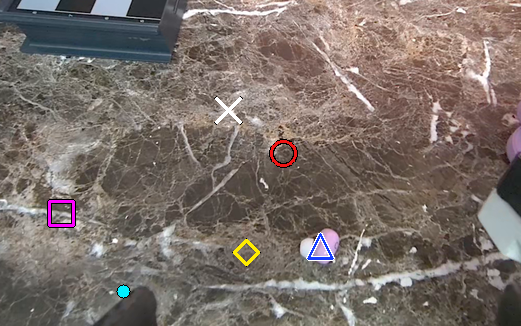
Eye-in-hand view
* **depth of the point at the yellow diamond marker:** 10 inches
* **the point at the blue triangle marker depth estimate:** 9 inches
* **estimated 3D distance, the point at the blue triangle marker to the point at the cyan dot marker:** 5 inches
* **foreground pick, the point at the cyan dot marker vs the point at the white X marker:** the point at the cyan dot marker
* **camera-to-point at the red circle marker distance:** 11 inches
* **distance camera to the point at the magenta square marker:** 11 inches
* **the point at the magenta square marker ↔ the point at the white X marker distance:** 5 inches
